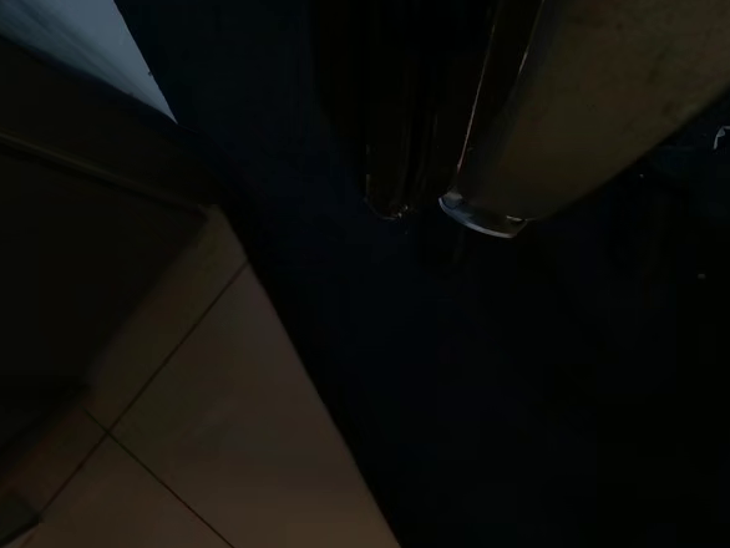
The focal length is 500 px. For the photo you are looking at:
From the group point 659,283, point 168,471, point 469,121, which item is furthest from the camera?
point 168,471

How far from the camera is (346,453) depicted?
0.69 meters

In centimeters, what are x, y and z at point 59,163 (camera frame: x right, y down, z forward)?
(-24.2, -8.7, 38.8)

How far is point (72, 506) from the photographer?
30.56 inches

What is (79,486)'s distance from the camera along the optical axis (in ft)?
2.54

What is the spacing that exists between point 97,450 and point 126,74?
57.9cm

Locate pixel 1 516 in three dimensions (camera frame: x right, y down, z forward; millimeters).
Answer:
(-559, 373, 757)

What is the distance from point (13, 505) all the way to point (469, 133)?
38.62 inches

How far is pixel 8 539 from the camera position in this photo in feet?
2.48

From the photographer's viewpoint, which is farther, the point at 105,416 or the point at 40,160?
the point at 105,416

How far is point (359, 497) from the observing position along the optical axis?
2.248 feet

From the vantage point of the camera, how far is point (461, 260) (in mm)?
651

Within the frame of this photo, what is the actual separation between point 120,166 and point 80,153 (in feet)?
0.18

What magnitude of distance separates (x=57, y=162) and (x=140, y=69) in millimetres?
413

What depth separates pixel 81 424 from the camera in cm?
77.4

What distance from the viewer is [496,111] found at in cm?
7.2

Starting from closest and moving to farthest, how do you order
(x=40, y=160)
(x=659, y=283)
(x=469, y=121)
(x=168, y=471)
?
(x=469, y=121) < (x=40, y=160) < (x=659, y=283) < (x=168, y=471)

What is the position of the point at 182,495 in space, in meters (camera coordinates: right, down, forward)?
(-0.275, 0.334, 0.746)

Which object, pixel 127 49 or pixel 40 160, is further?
pixel 127 49

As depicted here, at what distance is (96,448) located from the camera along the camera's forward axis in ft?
2.53

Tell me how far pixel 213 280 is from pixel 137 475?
12.96 inches

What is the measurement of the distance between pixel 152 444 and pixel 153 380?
0.321ft
